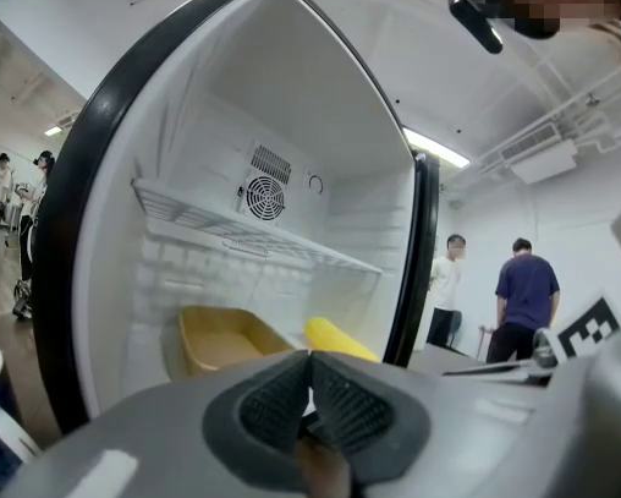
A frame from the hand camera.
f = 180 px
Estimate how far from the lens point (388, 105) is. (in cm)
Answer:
24.0 cm
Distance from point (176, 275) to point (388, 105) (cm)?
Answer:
41.8 cm
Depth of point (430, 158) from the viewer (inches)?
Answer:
13.0 in
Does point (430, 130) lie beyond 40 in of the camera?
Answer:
Yes
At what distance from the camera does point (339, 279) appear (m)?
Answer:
0.391 m
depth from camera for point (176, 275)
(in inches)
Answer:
9.4 in
